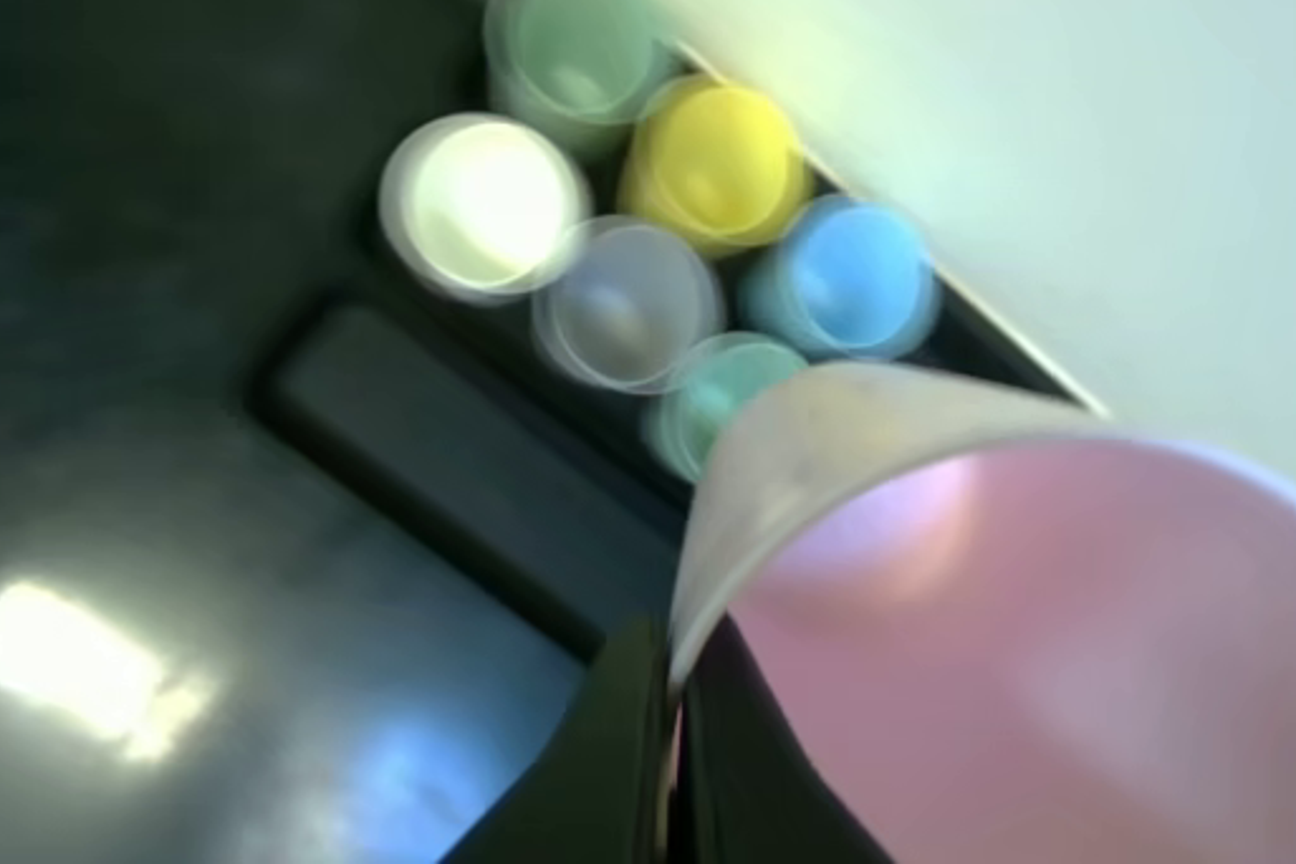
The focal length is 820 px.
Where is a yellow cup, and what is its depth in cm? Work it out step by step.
Location: (716, 173)
Opposite edges: (643, 125), (799, 208)
Apparent size = sqrt((799 - 643)^2 + (208 - 125)^2) = 177 px
True size ≈ 8.2 cm
Depth = focal length * true size / apparent size = 820 * 8.2 / 177 = 38.0 cm
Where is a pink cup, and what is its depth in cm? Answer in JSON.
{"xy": [1082, 645], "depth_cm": 12.9}
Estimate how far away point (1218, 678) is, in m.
0.109
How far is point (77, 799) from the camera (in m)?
0.357
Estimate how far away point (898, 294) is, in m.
0.397
